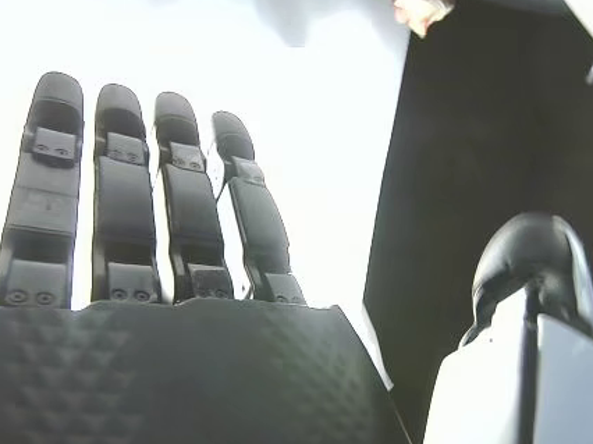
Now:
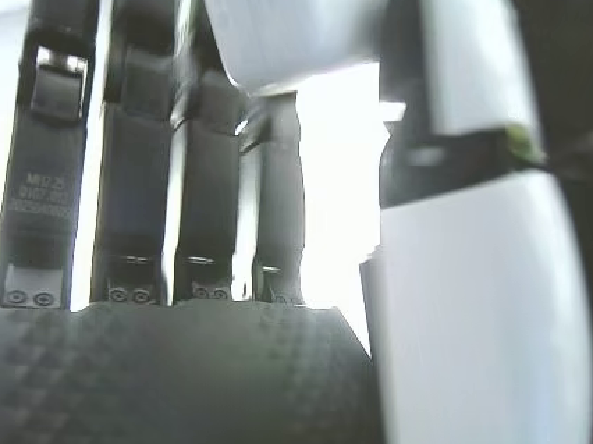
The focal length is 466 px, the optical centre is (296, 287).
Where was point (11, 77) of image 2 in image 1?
out of view
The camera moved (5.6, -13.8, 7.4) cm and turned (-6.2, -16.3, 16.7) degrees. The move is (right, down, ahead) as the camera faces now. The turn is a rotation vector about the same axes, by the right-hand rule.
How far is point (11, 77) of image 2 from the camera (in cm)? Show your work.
Same point in image 1: out of view, so can't triangulate
Depth ~ 37.5 cm
